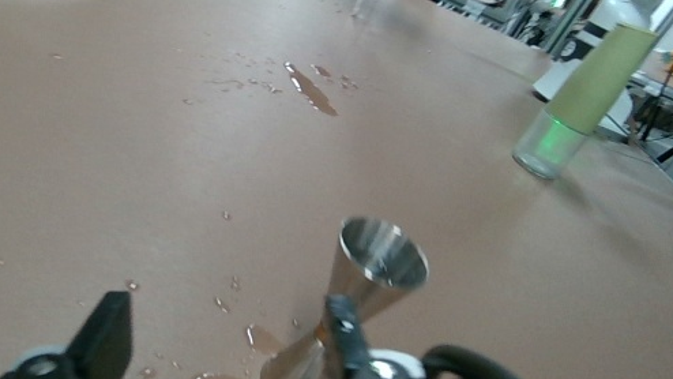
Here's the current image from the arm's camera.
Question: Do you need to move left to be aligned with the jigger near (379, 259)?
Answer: nope

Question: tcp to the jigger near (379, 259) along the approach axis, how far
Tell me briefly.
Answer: I'd say 4.0 in.

